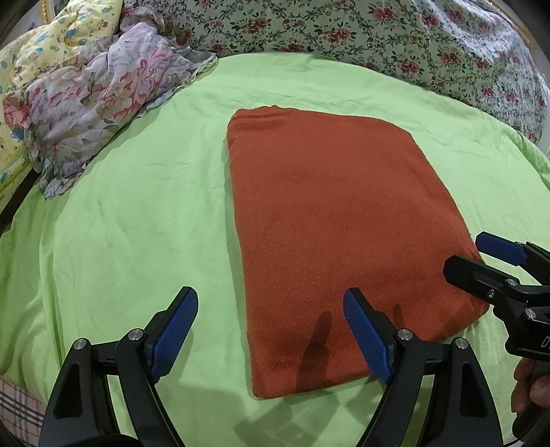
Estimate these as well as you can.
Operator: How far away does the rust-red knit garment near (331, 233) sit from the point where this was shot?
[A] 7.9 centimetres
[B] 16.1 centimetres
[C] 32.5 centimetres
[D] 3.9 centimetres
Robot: B
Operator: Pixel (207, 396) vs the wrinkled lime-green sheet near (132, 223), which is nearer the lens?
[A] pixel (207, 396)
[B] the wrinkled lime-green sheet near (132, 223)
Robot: A
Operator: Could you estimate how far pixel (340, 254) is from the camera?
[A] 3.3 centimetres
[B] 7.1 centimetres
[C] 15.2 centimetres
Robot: C
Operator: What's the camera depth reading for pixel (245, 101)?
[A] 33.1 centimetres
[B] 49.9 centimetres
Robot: A
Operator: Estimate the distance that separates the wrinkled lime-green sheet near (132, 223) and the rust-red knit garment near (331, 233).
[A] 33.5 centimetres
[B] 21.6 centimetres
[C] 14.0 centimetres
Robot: B
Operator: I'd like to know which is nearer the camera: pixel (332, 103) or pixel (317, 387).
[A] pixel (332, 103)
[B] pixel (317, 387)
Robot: B
